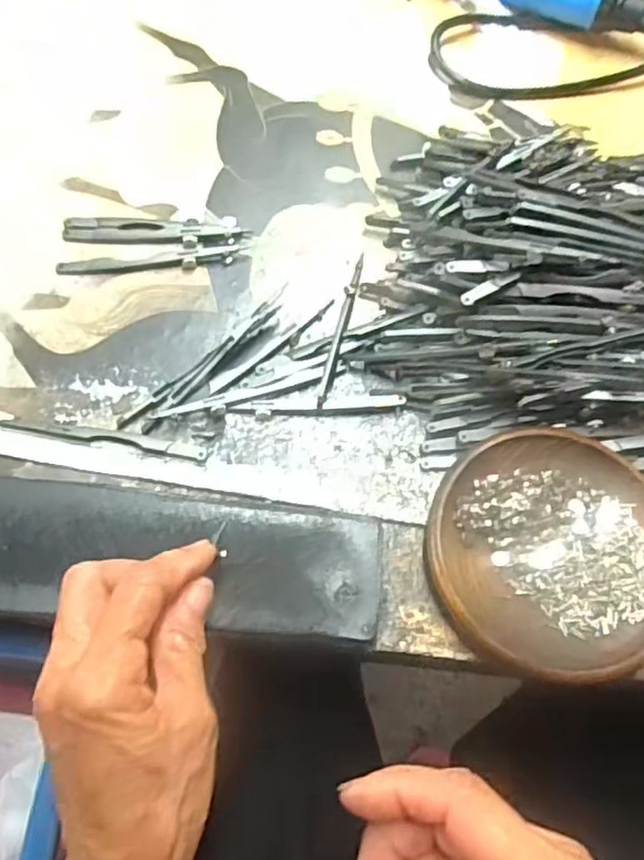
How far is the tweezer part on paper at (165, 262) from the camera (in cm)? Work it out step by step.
Opposite edges: (56, 273), (246, 253)
Real size ~ 10.9 cm
Apparent size = sqrt((246 - 56)**2 + (273 - 253)**2) = 191 px
Focal length ~ 650 px
Depth = focal length * real size / apparent size = 650 * 10.9 / 191 = 37.1 cm
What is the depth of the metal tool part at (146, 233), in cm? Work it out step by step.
Opposite edges: (62, 231), (253, 233)
Real size ~ 11.2 cm
Apparent size = sqrt((253 - 62)**2 + (233 - 231)**2) = 191 px
Depth = focal length * real size / apparent size = 650 * 11.2 / 191 = 38.1 cm
